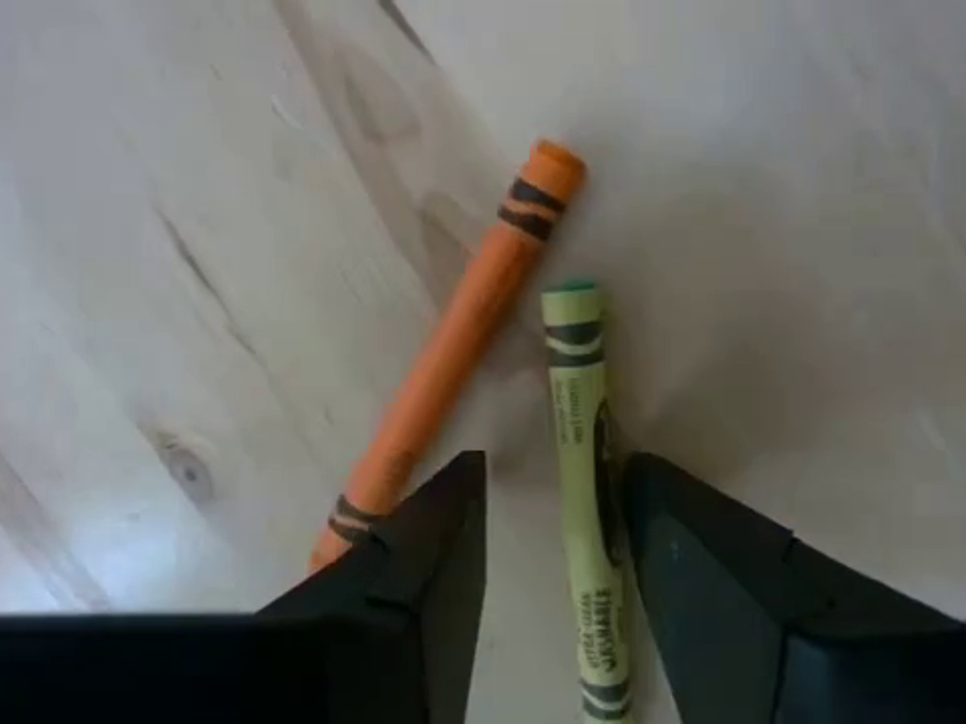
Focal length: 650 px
[request] How far must I translate sideways so my jaws align with the orange crayon located at <552, 173>, in millimeters? Roughly is fine. Write numbers in words.
[reply] Left: four millimetres.
[request] Should the arm shift up or down, in the image from its camera, to be aimed at the yellow-green crayon located at <570, 302>?
[reply] Up.
[request] In the wrist cam, what up/down offset separates the end effector's pointing axis from the orange crayon located at <552, 173>, in millimeters? Roughly is fine. Write numbers in words.
[reply] Up: fifty millimetres.
